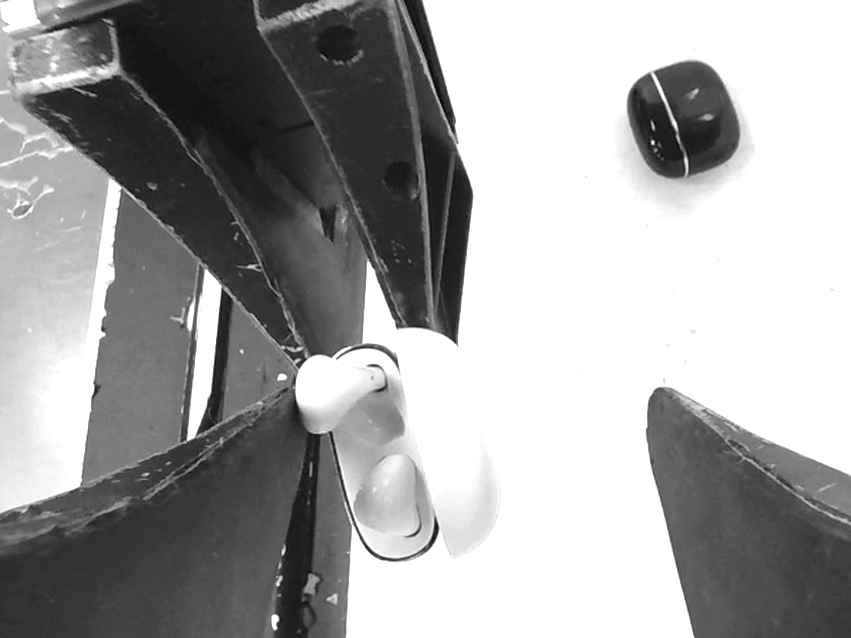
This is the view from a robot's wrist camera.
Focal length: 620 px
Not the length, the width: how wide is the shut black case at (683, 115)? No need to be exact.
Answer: 45 mm
